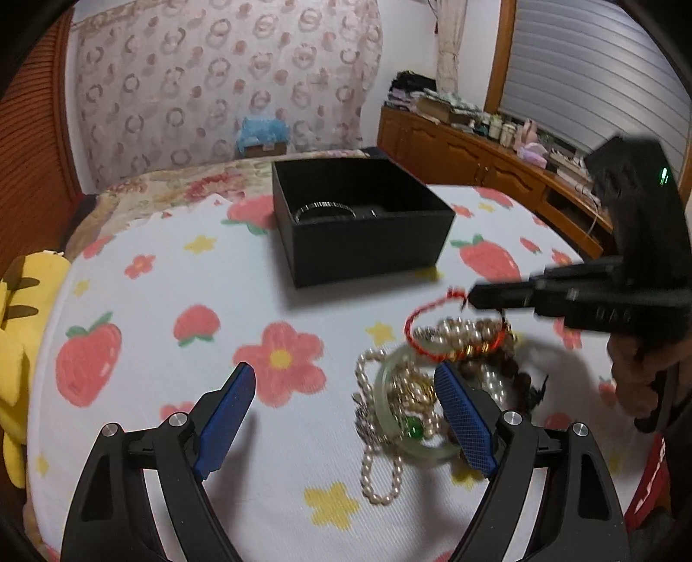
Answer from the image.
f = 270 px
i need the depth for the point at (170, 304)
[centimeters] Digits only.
17.1
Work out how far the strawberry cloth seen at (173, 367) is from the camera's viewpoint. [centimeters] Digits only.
13.8
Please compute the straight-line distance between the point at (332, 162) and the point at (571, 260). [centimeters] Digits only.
36.8
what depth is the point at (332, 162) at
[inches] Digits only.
9.9
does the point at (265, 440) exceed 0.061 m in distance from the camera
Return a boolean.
True
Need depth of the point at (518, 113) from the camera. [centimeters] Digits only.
122.7
